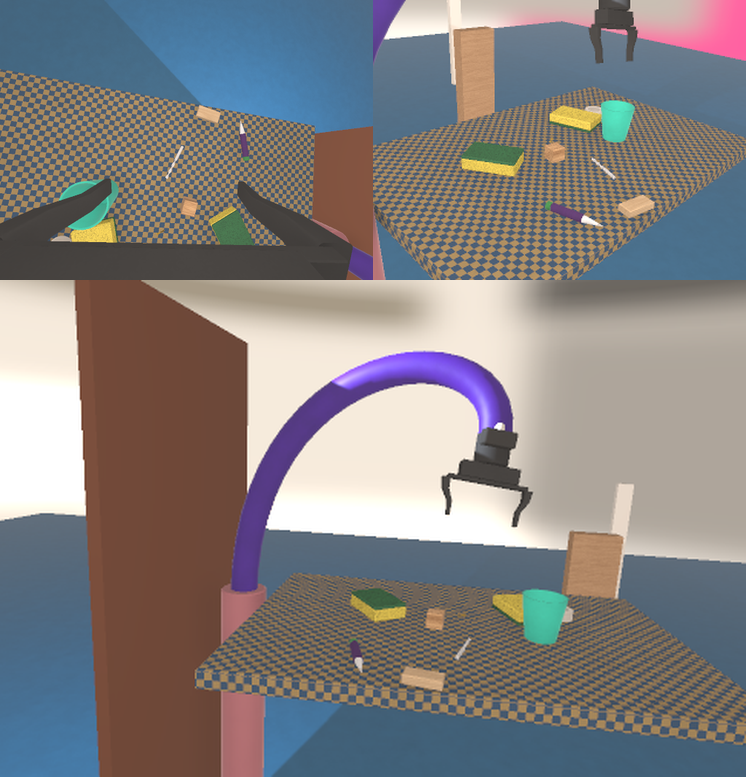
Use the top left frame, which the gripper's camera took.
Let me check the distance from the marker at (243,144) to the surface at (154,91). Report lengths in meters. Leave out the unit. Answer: 0.887
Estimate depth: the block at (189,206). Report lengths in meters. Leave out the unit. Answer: 0.290
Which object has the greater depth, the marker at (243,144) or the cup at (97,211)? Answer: marker
